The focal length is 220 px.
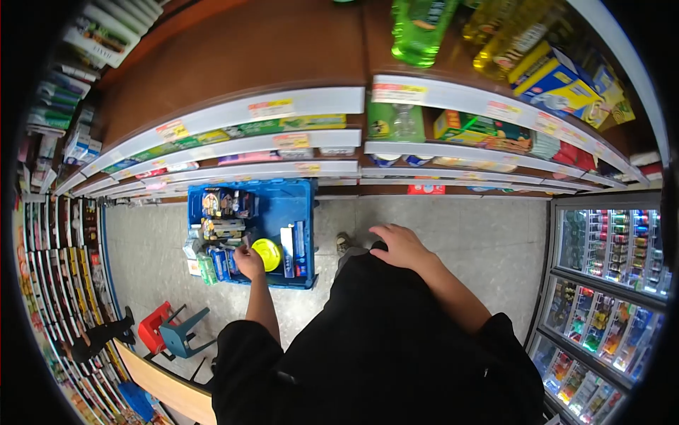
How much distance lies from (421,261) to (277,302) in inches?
61.23

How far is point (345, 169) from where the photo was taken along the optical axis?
94.5 cm

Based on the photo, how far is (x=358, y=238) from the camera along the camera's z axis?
5.384 ft

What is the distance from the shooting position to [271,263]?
85.9cm

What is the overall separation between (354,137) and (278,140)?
151 millimetres

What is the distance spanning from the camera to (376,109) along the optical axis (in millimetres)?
448

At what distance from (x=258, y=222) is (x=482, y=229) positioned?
1.672 meters

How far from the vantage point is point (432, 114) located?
459 mm

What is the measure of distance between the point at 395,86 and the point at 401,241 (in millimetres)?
326

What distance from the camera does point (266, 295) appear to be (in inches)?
22.92

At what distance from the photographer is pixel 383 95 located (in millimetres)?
232

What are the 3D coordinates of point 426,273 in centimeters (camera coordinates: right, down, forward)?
(17.1, 12.4, 43.6)

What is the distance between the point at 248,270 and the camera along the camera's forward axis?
63.0 cm

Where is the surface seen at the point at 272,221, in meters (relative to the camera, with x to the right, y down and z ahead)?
(-0.390, 0.028, 1.084)

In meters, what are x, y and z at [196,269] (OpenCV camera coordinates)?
(-0.658, 0.230, 0.760)

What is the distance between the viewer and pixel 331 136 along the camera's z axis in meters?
0.395
